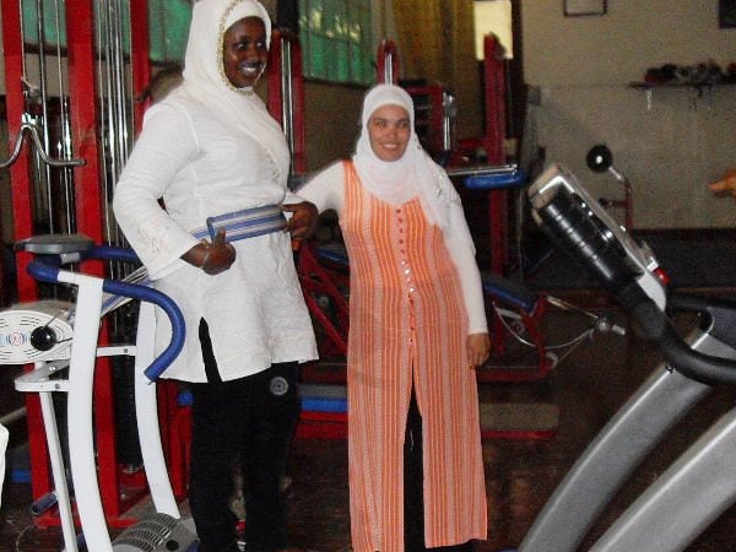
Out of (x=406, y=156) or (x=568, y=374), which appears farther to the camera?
(x=568, y=374)

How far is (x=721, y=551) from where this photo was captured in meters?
3.68

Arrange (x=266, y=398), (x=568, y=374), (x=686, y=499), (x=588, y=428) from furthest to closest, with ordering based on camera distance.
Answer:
(x=568, y=374) → (x=588, y=428) → (x=266, y=398) → (x=686, y=499)

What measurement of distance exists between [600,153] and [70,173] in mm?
4184

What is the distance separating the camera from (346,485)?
15.2 ft

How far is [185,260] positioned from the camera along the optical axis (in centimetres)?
283

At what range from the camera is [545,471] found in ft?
15.2

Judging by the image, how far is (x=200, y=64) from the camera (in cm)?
297

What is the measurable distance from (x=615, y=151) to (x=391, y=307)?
10526 millimetres

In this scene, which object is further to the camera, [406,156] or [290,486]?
[290,486]

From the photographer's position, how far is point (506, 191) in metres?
9.51

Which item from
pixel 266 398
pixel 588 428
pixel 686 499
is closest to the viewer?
pixel 686 499

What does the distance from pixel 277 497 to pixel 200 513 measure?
226 millimetres

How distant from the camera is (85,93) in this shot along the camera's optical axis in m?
3.90

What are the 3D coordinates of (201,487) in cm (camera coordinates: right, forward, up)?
(-41, 294, -53)

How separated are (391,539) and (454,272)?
0.73 meters

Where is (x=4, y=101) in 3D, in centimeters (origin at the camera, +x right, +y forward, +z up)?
(-172, 570, 83)

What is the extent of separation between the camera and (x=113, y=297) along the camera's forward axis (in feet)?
9.79

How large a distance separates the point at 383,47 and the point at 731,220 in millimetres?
7580

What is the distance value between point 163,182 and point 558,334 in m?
5.18

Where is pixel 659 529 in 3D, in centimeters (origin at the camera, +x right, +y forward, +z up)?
(37, 151, -33)

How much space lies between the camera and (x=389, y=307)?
10.3ft

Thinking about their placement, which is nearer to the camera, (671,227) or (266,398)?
(266,398)
